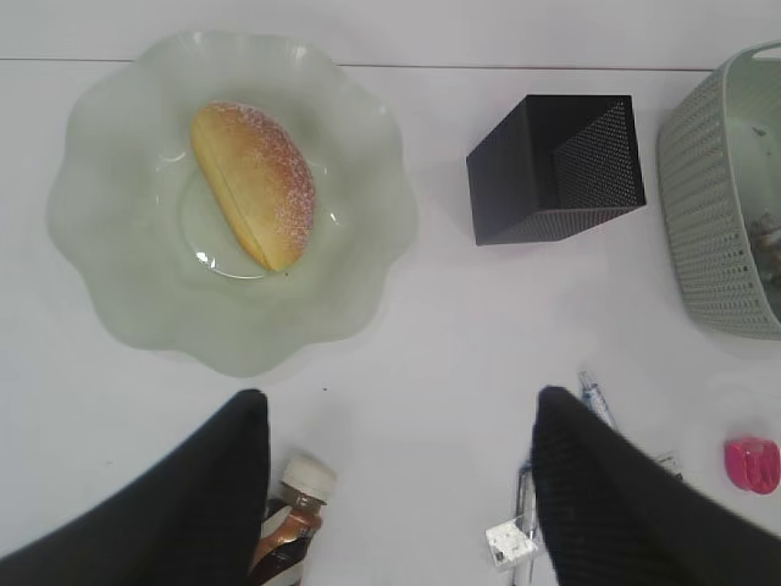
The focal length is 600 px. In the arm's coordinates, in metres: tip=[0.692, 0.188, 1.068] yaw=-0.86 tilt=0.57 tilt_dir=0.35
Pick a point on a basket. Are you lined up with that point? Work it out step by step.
Basket: pixel (714, 208)
Spot straight below the gripper: (296, 387)
Gap right in the picture ≈ 0.280 m
Gap up in the picture ≈ 0.128 m
Picture right, in the arm's axes = (cos(yaw), sin(yaw)) = (cos(-0.86), sin(-0.86)) = (0.652, -0.758)
Picture up, in the arm's axes = (-sin(yaw), cos(yaw)) = (0.758, 0.652)
Move = gap right × picture right + gap up × picture up = 0.280 × (0.652, -0.758) + 0.128 × (0.758, 0.652) = (0.280, -0.129) m
New position = tip + move = (0.692, 0.188) + (0.280, -0.129) = (0.972, 0.059) m
Distance to move = √(0.280² + (-0.129)²) = 0.308 m
Lined up (within 0.02 m)? 0.308 ≥ 0.02, so no
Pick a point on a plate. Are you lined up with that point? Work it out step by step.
Plate: pixel (136, 281)
Spot straight below the gripper: (296, 387)
Gap right in the picture ≈ -0.103 m
Gap up in the picture ≈ 0.065 m
Picture right, in the arm's axes = (cos(yaw), sin(yaw)) = (cos(-0.86), sin(-0.86)) = (0.652, -0.758)
Picture up, in the arm's axes = (-sin(yaw), cos(yaw)) = (0.758, 0.652)
Move = gap right × picture right + gap up × picture up = -0.103 × (0.652, -0.758) + 0.065 × (0.758, 0.652) = (-0.018, 0.120) m
New position = tip + move = (0.692, 0.188) + (-0.018, 0.120) = (0.674, 0.308) m
Distance to move = √((-0.018)² + 0.120²) = 0.121 m
Lined up (within 0.02 m)? 0.121 ≥ 0.02, so no
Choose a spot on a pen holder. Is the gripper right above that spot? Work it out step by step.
Pen holder: pixel (555, 171)
Spot straight below the gripper: (296, 387)
Gap right in the picture ≈ 0.192 m
Gap up in the picture ≈ 0.166 m
Picture right, in the arm's axes = (cos(yaw), sin(yaw)) = (cos(-0.86), sin(-0.86)) = (0.652, -0.758)
Picture up, in the arm's axes = (-sin(yaw), cos(yaw)) = (0.758, 0.652)
Move = gap right × picture right + gap up × picture up = 0.192 × (0.652, -0.758) + 0.166 × (0.758, 0.652) = (0.251, -0.037) m
New position = tip + move = (0.692, 0.188) + (0.251, -0.037) = (0.943, 0.151) m
Distance to move = √(0.251² + (-0.037)²) = 0.254 m
Lined up (within 0.02 m)? 0.254 ≥ 0.02, so no
